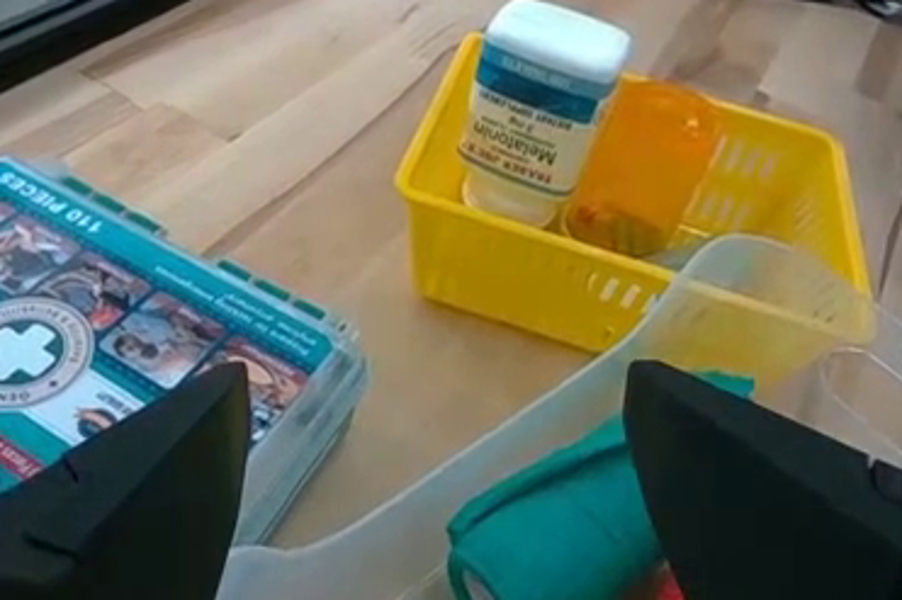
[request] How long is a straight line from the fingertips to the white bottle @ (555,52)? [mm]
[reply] ~183 millimeters.
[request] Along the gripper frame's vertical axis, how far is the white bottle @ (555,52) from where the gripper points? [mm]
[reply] Up by 29 millimeters.
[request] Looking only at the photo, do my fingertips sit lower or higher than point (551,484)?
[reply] Higher.
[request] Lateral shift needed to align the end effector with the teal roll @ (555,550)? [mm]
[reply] Right by 36 millimeters.
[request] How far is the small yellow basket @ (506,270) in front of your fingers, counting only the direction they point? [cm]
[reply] ~14.8 centimeters.
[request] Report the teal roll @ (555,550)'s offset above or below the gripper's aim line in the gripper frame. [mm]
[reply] Down by 83 millimeters.
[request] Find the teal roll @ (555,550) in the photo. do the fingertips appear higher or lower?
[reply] Higher.
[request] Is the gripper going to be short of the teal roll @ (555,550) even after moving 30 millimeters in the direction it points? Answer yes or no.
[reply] Yes.
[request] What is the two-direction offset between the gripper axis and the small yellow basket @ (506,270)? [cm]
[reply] Right by 3.4 centimeters / down by 4.0 centimeters.
